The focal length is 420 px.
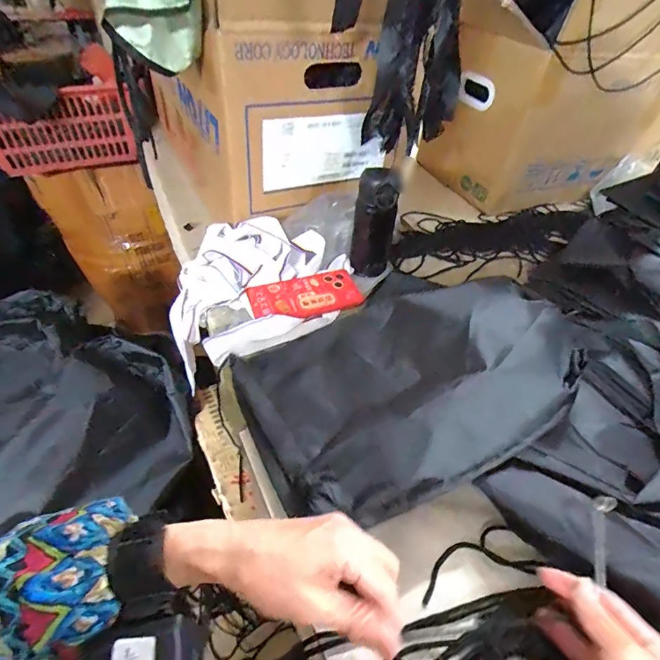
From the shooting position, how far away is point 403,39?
1.704 feet

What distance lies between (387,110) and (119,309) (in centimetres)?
100.5

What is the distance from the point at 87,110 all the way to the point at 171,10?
53.6 centimetres

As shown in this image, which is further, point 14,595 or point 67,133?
point 67,133

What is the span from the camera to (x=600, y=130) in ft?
2.51

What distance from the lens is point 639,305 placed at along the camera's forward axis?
0.54m

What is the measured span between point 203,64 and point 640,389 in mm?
654

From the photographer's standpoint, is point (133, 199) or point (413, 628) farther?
point (133, 199)

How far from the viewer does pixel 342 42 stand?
0.52 metres

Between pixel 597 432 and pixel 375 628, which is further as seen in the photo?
pixel 597 432

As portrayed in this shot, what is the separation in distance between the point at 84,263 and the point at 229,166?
0.74 m

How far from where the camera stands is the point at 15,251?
116.2 cm

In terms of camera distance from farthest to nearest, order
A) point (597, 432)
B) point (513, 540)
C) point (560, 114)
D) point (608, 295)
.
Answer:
1. point (560, 114)
2. point (608, 295)
3. point (597, 432)
4. point (513, 540)

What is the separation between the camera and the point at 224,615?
892 mm

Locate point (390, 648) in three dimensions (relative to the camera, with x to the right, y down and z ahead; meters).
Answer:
(0.036, 0.192, 0.251)

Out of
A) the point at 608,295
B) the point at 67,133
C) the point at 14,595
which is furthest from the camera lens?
the point at 67,133

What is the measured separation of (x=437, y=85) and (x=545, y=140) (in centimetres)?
23.0

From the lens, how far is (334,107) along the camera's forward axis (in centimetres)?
58.4

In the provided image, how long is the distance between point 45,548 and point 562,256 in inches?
27.45

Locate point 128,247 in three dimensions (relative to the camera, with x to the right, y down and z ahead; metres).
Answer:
(-0.534, -0.219, 1.108)

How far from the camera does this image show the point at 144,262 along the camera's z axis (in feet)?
3.74

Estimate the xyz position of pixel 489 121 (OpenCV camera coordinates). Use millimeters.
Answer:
(299, -392, 783)

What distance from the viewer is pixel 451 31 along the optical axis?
60.8cm
